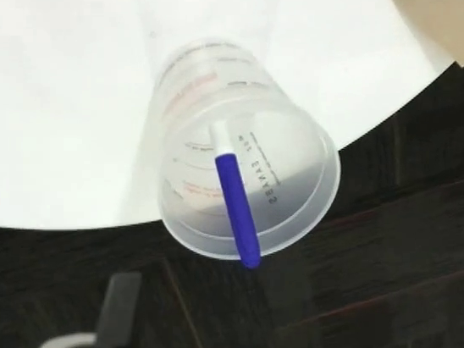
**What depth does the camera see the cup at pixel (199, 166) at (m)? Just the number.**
0.33

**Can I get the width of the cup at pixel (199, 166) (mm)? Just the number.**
83

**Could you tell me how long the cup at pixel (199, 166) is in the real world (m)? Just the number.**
0.12

